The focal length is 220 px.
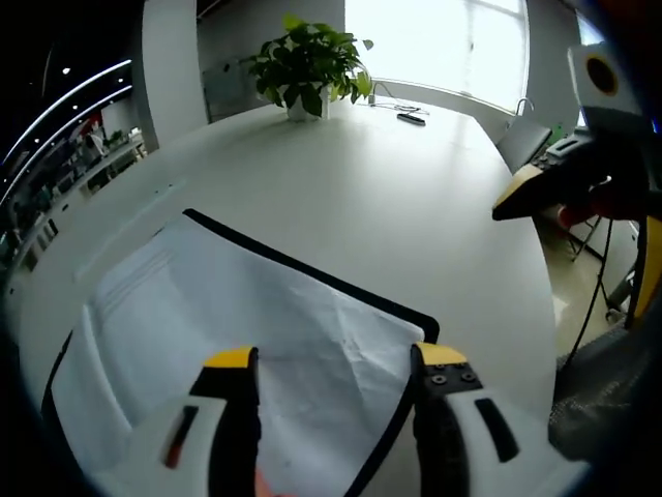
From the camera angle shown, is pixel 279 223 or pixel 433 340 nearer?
pixel 433 340

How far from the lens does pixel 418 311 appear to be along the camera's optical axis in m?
0.147

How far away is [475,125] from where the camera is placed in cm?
78.3

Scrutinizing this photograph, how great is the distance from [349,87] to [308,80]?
0.157 meters

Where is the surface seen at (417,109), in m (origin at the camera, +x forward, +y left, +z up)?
(0.873, -0.419, 0.700)

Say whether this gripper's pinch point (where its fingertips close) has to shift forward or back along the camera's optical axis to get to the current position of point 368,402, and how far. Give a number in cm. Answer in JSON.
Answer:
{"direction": "back", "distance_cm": 2.2}

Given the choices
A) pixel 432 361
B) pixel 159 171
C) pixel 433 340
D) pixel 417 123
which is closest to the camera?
pixel 432 361

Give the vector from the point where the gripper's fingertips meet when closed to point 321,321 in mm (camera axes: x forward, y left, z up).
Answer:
(13, 11, 14)

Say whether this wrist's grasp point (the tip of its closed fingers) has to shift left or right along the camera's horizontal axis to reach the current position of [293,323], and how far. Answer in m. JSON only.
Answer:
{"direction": "left", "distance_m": 0.029}

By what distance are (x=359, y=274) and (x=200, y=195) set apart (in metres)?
0.266

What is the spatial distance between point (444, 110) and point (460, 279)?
1.410 metres

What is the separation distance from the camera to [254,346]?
0.390 feet

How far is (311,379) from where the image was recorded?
0.342 ft

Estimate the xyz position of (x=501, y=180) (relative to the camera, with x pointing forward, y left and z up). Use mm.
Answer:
(320, -329, 134)

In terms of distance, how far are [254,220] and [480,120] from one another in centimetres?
217.2

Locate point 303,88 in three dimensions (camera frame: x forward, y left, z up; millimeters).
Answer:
(456, 79, 420)

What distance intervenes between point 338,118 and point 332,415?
2.353 feet

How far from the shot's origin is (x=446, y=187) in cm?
27.8

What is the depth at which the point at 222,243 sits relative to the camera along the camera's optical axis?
19.1cm

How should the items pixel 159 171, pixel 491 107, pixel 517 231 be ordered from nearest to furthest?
pixel 517 231 → pixel 159 171 → pixel 491 107

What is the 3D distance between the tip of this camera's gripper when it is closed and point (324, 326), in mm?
18

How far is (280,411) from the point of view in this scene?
0.091 metres

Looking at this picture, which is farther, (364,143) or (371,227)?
(364,143)

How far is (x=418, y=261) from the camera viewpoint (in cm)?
18.1

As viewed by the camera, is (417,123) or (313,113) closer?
(313,113)

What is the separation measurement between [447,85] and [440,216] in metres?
2.088

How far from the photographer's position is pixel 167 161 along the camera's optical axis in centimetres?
45.4
